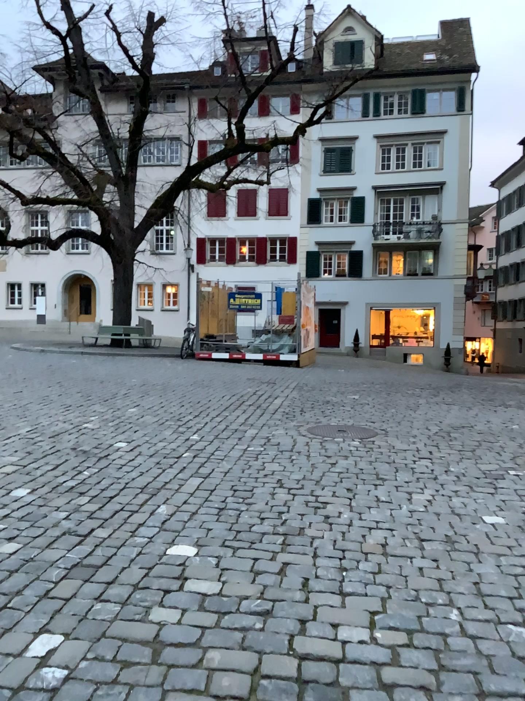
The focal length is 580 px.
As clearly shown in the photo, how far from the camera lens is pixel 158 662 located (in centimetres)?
221

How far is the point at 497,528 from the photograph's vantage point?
369 centimetres

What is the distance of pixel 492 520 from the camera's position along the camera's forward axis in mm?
3812

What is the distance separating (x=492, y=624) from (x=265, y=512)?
1.66 m

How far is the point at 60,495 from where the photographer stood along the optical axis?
13.3ft

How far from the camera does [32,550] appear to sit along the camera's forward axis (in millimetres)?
3180

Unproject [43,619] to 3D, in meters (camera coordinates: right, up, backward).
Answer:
(-0.94, -1.19, -2.51)

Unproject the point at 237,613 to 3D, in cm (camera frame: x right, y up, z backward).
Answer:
(-10, -119, -257)

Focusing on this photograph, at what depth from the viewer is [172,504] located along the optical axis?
3986 millimetres

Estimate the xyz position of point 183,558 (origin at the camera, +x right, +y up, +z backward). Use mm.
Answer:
(-419, -1156, -3123)

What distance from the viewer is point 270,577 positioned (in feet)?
9.57

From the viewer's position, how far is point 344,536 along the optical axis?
349 centimetres

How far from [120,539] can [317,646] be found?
1.45m

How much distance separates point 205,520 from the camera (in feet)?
12.1

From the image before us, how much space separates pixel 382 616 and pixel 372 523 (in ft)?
3.72
